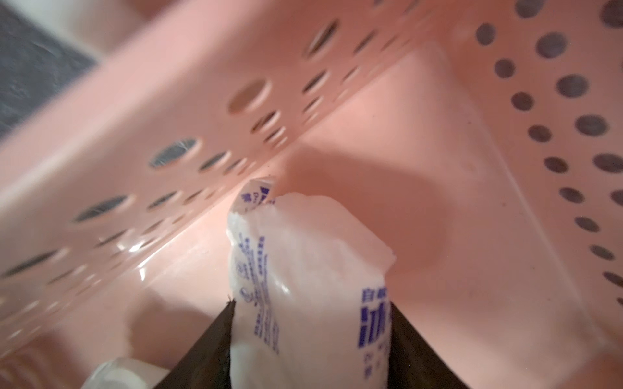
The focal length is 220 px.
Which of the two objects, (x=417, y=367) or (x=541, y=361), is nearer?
(x=417, y=367)

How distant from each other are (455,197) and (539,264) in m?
0.058

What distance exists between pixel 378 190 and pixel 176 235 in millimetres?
96

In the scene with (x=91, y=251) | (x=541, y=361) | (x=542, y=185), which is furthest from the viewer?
(x=541, y=361)

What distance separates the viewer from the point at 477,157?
105 mm

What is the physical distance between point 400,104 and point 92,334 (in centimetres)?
17.6

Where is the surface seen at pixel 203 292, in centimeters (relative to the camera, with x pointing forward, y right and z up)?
(10.4, -4.9, -4.5)

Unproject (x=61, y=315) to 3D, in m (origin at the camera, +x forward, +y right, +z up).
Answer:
(0.096, -0.108, -0.051)

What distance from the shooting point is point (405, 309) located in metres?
0.112

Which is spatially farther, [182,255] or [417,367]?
[182,255]

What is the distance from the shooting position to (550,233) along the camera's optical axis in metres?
0.103

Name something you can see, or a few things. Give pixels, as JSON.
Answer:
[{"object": "ice pack", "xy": [304, 269]}]

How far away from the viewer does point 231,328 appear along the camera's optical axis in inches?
2.93

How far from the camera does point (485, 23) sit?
76 millimetres

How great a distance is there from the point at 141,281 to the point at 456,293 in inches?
6.10

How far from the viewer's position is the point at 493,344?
116 millimetres

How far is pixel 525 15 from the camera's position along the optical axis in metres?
0.066

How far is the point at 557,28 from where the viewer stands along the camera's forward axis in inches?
2.45
